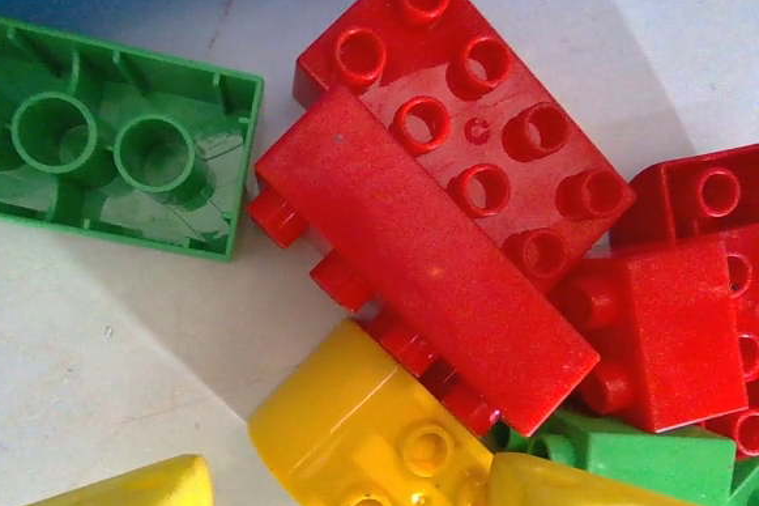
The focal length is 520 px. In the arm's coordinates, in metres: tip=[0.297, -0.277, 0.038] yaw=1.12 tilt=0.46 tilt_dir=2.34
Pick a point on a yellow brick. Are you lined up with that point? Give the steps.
Yellow brick: at (374, 479)
Going straight down, the gripper lands at: (350, 480)
Error right in the image: about 0.004 m
Error up in the image: about 0.001 m
Image right, in the arm's axes = (cos(yaw), sin(yaw)) = (cos(1.12), sin(1.12)) = (0.436, 0.900)
Image up, in the arm's axes = (-sin(yaw), cos(yaw)) = (-0.900, 0.436)
Move = error right * image right + error up * image up = 0.004 * (0.436, 0.900) + 0.001 * (-0.900, 0.436) = (0.001, 0.004) m
Target = tip + move = (0.297, -0.277) + (0.001, 0.004) = (0.298, -0.273) m
Length of the move = sqrt(0.001^2 + 0.004^2) = 0.004 m
Lined up (within 0.02 m)? 0.004 < 0.02, so yes
